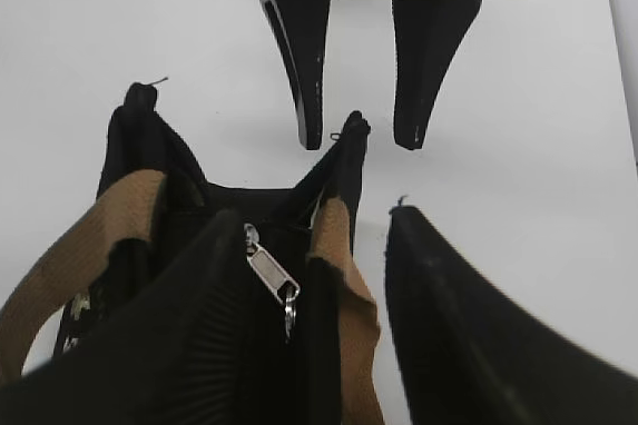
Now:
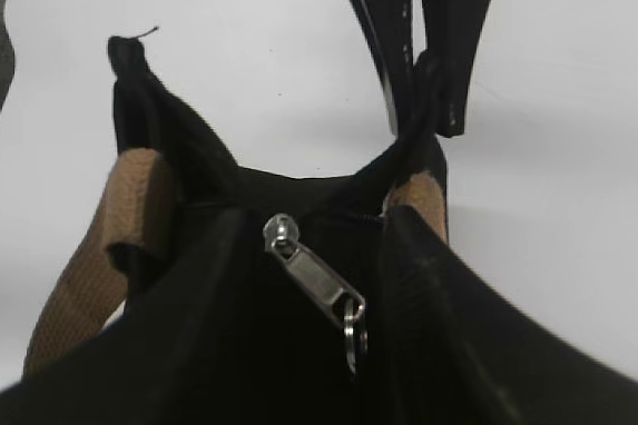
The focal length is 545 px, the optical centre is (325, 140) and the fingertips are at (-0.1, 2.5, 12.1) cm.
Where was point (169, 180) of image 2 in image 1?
[163, 194]
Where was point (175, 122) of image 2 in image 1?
[170, 151]
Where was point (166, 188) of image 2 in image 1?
[161, 200]
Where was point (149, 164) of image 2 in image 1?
[158, 182]
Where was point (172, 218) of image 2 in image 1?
[163, 221]
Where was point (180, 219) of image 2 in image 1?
[169, 222]
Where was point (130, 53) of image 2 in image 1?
[147, 97]
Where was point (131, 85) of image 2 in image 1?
[139, 119]
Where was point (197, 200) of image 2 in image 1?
[179, 210]
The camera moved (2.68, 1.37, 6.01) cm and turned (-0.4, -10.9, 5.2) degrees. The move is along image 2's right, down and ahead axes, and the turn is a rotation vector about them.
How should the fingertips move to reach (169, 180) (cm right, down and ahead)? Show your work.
Same point in image 1: (163, 194)
Lens distortion: small
Without the rotation = (163, 194) rotated by (0.4, 10.9, -5.2) degrees = (276, 198)
Disparity in x = 276 - 169 = 107 px
Pixels from centre = 276 - 325 = -49 px
Depth = (focal length * move right - pixels from centre * move ahead) / disparity = (545 * 2.68 - (-49) * 6.01) / 107 = (1460.6 - (-294.49)) / 107 = 1755.09 / 107 = 16.4 cm
Right of the camera = (x - centre x) * depth / focal length = (169 - 325) * 16.4 / 545 = -4.7 cm
Down from the camera = (y - centre y) * depth / focal length = (180 - 140) * 16.4 / 545 = 1.2 cm
Offset = (right, down, depth) - fingertips = (-4.7, 1.2, 16.4) - (-0.1, 2.5, 12.1) = (-4.6, -1.3, 4.3) cm
Between the fingers? no
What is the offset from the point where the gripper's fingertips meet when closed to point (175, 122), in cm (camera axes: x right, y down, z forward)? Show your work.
Same point in image 1: (170, 151)
Lens distortion: small
Without the rotation = (170, 151) rotated by (0.4, 10.9, -5.2) degrees = (279, 156)
Disparity in x = 279 - 175 = 104 px
Pixels from centre = 279 - 325 = -46 px
Depth = (focal length * move right - pixels from centre * move ahead) / disparity = (545 * 2.68 - (-46) * 6.01) / 104 = (1460.6 - (-276.46)) / 104 = 1737.06 / 104 = 16.7 cm
Right of the camera = (x - centre x) * depth / focal length = (175 - 325) * 16.7 / 545 = -4.6 cm
Down from the camera = (y - centre y) * depth / focal length = (122 - 140) * 16.7 / 545 = -0.6 cm
Offset = (right, down, depth) - fingertips = (-4.6, -0.6, 16.7) - (-0.1, 2.5, 12.1) = (-4.5, -3.1, 4.6) cm
Between the fingers? no
